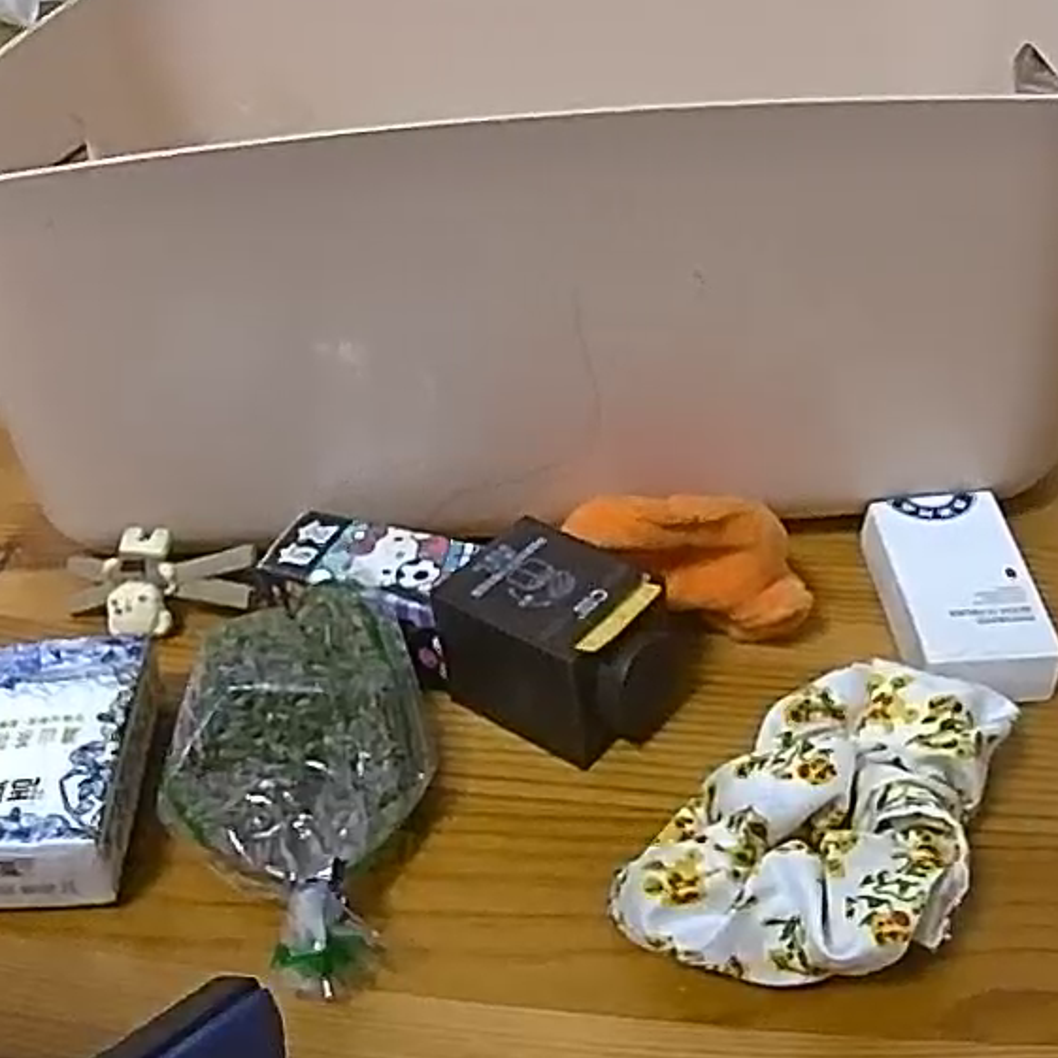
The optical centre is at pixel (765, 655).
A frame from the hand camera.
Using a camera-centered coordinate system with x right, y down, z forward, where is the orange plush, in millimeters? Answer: (-4, -26, 304)
